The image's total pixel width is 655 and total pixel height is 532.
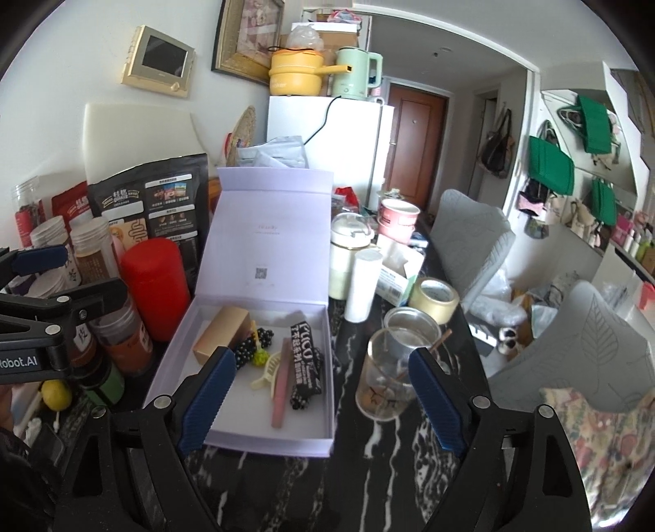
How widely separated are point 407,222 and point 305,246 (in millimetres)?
232

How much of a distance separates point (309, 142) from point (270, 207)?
614mm

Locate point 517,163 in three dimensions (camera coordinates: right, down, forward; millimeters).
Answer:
(1397, -833, 1256)

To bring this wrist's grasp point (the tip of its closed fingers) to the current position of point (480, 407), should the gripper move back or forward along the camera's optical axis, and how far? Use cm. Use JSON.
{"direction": "back", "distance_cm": 6.4}

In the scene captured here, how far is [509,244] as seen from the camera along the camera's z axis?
1.482 feet

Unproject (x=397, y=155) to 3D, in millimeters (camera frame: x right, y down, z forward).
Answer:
(1141, -1878, 3369)

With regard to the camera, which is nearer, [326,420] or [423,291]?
[326,420]

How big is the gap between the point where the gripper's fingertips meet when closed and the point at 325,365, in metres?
0.229

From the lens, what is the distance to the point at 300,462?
242 mm

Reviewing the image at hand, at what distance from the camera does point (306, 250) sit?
429mm

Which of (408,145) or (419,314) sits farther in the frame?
(408,145)

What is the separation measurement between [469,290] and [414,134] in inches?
139.48

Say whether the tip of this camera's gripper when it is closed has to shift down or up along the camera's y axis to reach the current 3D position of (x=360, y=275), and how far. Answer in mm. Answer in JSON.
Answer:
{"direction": "up", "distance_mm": 43}

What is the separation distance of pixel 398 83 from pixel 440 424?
3.984 metres

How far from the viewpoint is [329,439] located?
0.221 m

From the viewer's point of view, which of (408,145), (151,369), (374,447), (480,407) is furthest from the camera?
(408,145)

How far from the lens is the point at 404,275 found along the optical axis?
482mm

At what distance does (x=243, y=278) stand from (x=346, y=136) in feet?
2.558

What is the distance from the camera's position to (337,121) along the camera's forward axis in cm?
85.2

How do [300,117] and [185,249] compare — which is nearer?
[185,249]

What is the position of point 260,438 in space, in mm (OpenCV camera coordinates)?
(-63, 163, 218)

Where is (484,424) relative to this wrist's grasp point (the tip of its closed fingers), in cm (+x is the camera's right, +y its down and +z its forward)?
(5.0, 0.9, -7.2)

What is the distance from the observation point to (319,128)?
0.865m

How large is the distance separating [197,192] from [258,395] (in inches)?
13.49

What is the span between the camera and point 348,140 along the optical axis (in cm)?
89.4

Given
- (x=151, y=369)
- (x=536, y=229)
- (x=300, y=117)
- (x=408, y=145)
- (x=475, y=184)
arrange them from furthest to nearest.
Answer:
1. (x=408, y=145)
2. (x=475, y=184)
3. (x=536, y=229)
4. (x=300, y=117)
5. (x=151, y=369)

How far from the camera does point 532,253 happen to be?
1.562 meters
